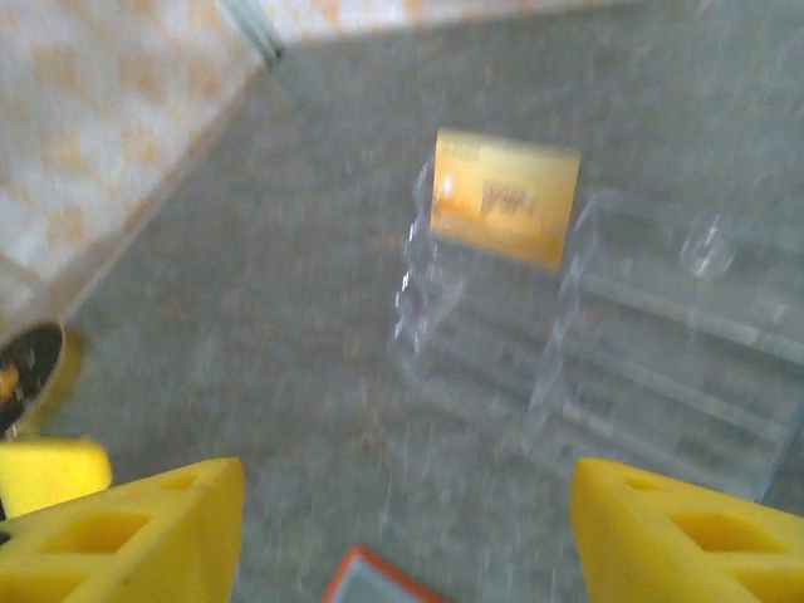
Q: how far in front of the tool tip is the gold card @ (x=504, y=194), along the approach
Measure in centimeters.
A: 18.3 cm forward.
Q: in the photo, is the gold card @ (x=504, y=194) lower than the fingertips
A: No.
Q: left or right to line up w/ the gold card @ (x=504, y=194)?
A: Pretty sure it's right.
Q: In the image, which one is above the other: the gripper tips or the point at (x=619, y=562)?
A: The gripper tips appear above the point at (x=619, y=562) in the image.
